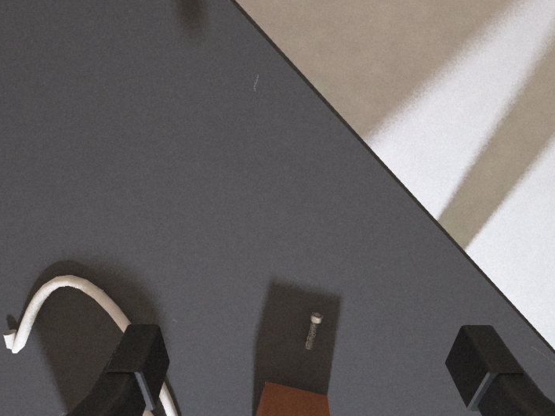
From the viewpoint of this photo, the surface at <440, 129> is 728 millimeters away.
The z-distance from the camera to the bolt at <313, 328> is 166 millimeters.
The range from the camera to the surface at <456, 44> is 684 millimeters.
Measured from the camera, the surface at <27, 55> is 143 millimeters away.
